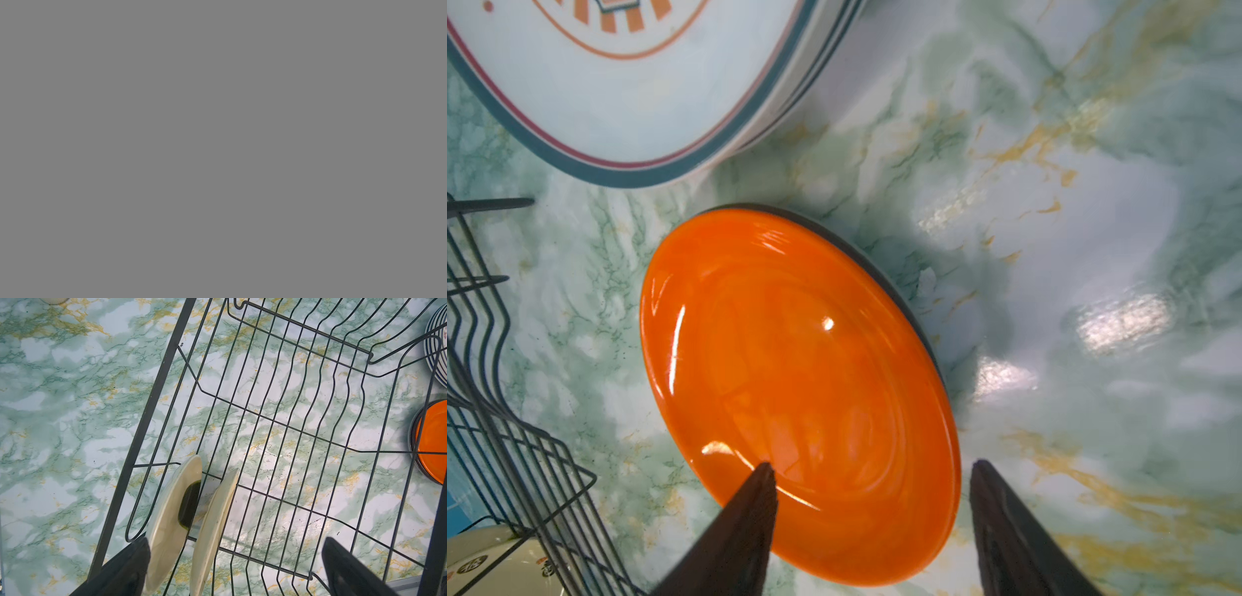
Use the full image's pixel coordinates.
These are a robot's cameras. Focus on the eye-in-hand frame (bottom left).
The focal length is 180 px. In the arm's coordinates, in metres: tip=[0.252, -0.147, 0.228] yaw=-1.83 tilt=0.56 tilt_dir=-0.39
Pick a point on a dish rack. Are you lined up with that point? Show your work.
Dish rack: pixel (143, 435)
Going straight down, the gripper lands at: (226, 508)
Gap right in the picture ≈ -0.080 m
Gap up in the picture ≈ 0.066 m
Picture right, in the arm's axes = (cos(yaw), sin(yaw)) = (cos(-1.83), sin(-1.83)) = (-0.256, -0.967)
Picture up, in the arm's axes = (-sin(yaw), cos(yaw)) = (0.967, -0.256)
Move = gap right * picture right + gap up * picture up = -0.080 * (-0.256, -0.967) + 0.066 * (0.967, -0.256) = (0.084, 0.060) m
Target = tip + move = (0.252, -0.147) + (0.084, 0.060) = (0.336, -0.087) m
Length of the move = sqrt(0.084^2 + 0.060^2) = 0.103 m
Lined up (within 0.02 m)? 0.103 >= 0.02, so no
